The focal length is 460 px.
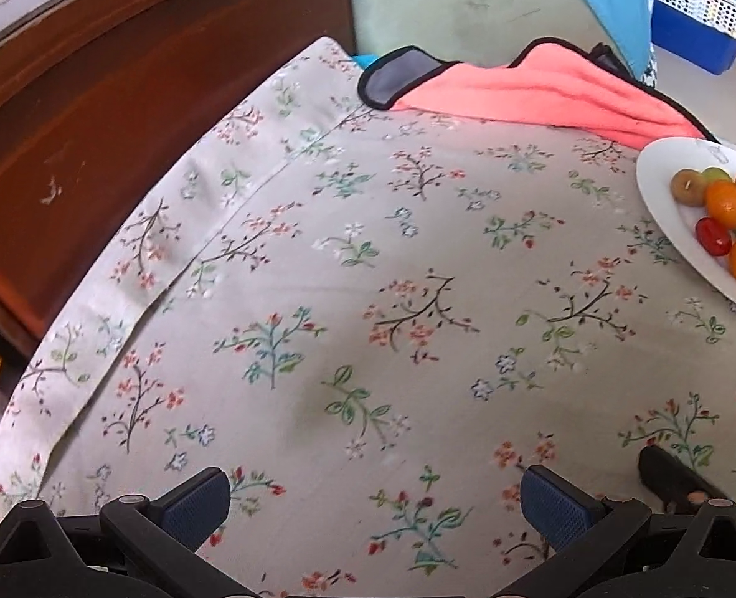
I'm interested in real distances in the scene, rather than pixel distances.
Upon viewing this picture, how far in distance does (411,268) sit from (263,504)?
143 mm

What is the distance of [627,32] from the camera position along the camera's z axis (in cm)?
34.4

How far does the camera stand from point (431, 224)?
0.273 m

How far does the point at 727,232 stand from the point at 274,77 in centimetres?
35.7

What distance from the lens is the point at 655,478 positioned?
0.491ft

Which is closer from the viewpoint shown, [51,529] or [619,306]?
[51,529]

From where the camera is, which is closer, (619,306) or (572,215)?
(619,306)

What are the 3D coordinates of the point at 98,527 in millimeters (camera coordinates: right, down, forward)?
(-59, 47, 79)

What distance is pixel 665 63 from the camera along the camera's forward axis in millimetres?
1227

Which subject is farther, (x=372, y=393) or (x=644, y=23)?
(x=644, y=23)

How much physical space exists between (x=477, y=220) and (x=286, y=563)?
21.3cm

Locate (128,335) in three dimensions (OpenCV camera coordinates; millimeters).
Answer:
(-136, 17, 240)

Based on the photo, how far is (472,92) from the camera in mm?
347

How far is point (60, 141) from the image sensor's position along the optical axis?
21.7 cm

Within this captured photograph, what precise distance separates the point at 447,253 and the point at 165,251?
170mm

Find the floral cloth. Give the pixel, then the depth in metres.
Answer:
(345, 302), 0.242 metres

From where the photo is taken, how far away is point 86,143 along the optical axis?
235mm

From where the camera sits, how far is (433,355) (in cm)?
21.8
